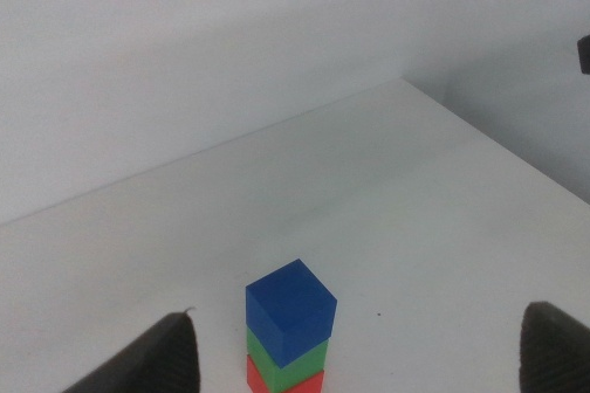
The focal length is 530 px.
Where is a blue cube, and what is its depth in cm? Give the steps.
Location: (290, 303)
Edges: (267, 274), (313, 346)
Size in the image = sqrt((313 - 267)^2 + (346 - 274)^2) = 85 px
True size: about 6.7 cm
Depth = focal length * true size / size in the image = 530 * 6.7 / 85 = 41.8 cm
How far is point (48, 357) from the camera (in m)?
0.50
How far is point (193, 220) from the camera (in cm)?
64.4
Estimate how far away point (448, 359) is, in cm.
53.9
